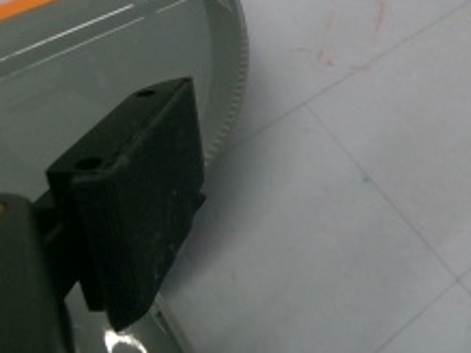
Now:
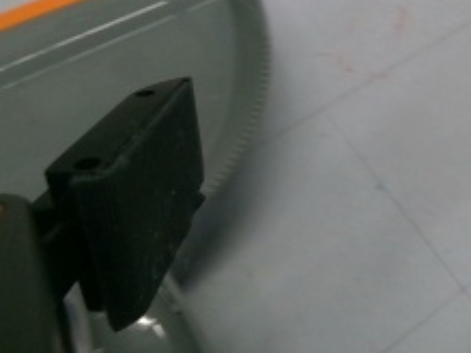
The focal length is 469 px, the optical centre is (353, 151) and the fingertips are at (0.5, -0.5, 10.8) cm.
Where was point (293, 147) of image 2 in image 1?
[275, 143]
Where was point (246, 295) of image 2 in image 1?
[231, 297]
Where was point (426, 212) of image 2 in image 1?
[416, 203]
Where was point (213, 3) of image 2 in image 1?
[186, 3]
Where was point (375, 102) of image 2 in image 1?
[357, 95]
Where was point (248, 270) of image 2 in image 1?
[232, 270]
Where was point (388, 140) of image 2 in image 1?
[372, 133]
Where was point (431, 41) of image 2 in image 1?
[411, 33]
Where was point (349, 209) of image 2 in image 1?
[336, 204]
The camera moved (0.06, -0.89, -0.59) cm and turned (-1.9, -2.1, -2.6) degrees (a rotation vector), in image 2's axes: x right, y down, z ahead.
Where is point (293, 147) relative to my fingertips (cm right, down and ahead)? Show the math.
Same point in image 1: (275, 143)
Lens distortion: small
With the camera's turn undone = (275, 143) rotated by (1.9, 2.1, 2.6) degrees = (293, 124)
Parallax in y = 124 − 147 = -23 px
Pixels from centre = 124 − 151 = -27 px
Depth = (focal length × move down − pixels from centre × move ahead) / parallax = (469 × (-0.89) − (-27) × (-0.59)) / (-23) = (-417.41 − 15.93) / (-23) = -433.34 / (-23) = 18.8 cm
Right of the camera = (x − centre x) × depth / focal length = (293 − 353) × 18.8 / 469 = -2.4 cm
Down from the camera = (y − centre y) × depth / focal length = (147 − 151) × 18.8 / 469 = -0.2 cm
From the fingertips = (right, down, depth) − fingertips = (-2.4, -0.2, 18.8) − (0.5, -0.5, 10.8) = (-2.9, 0.3, 8.0) cm
Would the fingertips close on that exact spot? no
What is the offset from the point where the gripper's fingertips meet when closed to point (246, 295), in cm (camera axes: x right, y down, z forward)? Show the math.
Same point in image 1: (231, 297)
Lens distortion: small
With the camera's turn undone = (231, 297) rotated by (1.9, 2.1, 2.6) degrees = (244, 274)
Parallax in y = 274 − 295 = -21 px
Pixels from centre = 274 − 151 = 123 px
Depth = (focal length × move down − pixels from centre × move ahead) / parallax = (469 × (-0.89) − 123 × (-0.59)) / (-21) = (-417.41 − (-72.57)) / (-21) = -344.84 / (-21) = 16.4 cm
Right of the camera = (x − centre x) × depth / focal length = (246 − 353) × 16.4 / 469 = -3.7 cm
Down from the camera = (y − centre y) × depth / focal length = (295 − 151) × 16.4 / 469 = 5.0 cm
From the fingertips = (right, down, depth) − fingertips = (-3.7, 5.0, 16.4) − (0.5, -0.5, 10.8) = (-4.2, 5.5, 5.6) cm
Would the fingertips close on that exact spot? no
